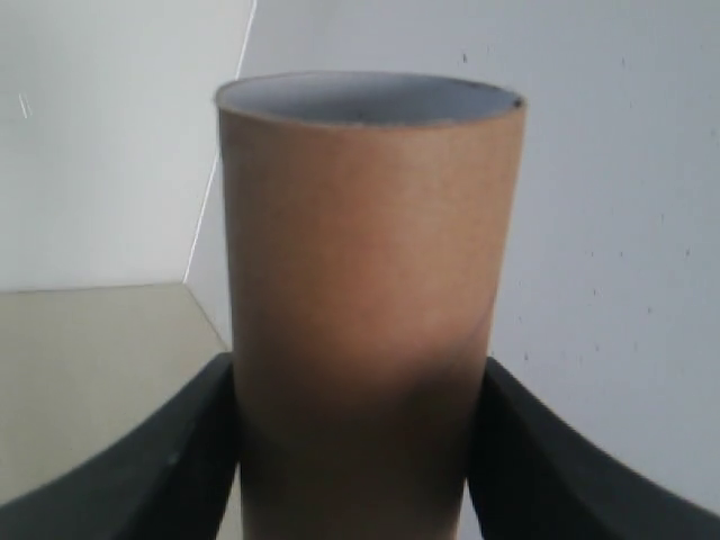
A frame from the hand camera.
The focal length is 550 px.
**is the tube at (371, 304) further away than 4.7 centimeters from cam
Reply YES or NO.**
YES

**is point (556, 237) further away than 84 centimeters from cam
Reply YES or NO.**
NO

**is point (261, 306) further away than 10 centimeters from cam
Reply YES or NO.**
NO

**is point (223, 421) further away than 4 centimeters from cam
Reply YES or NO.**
YES

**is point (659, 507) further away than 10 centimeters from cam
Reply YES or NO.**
NO

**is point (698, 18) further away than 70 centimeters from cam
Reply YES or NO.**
NO

